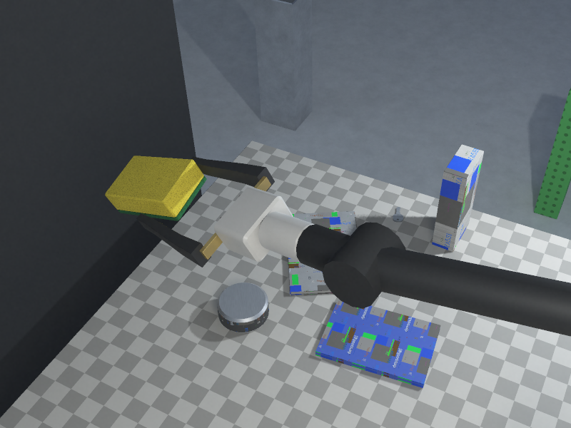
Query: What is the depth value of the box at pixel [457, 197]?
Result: 1.193 metres.
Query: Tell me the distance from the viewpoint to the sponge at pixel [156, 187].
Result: 0.863 metres.
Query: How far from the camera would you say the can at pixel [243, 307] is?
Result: 1.156 metres.
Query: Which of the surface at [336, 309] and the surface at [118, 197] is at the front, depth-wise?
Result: The surface at [118, 197].
